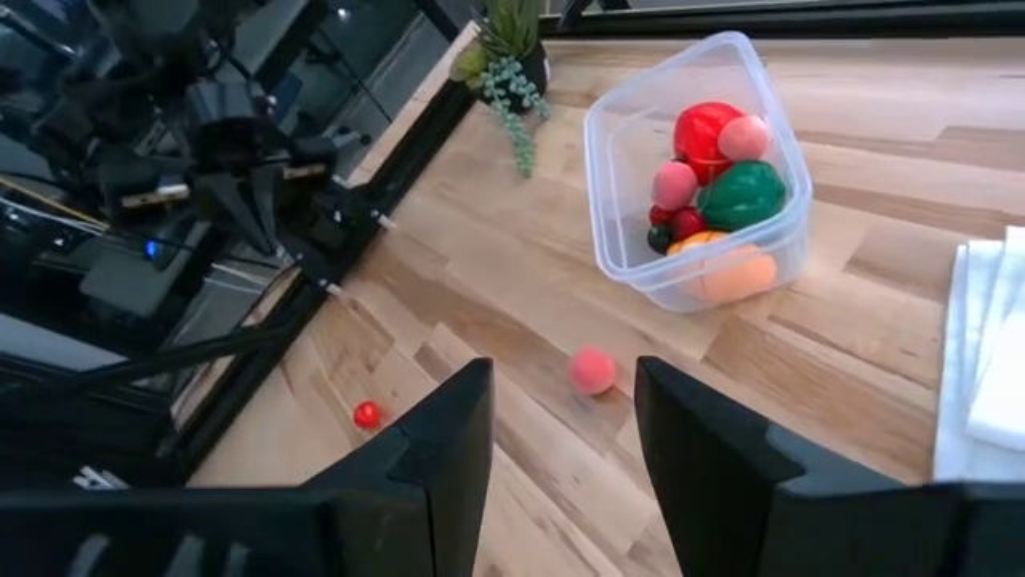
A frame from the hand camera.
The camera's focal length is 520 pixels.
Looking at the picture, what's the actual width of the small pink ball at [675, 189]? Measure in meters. 0.030 m
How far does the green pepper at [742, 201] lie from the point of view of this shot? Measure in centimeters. 33.0 cm
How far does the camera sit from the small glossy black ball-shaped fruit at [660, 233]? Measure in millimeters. 378 mm
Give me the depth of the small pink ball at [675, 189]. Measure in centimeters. 36.7 cm
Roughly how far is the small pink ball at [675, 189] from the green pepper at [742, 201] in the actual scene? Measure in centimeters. 5.1 cm
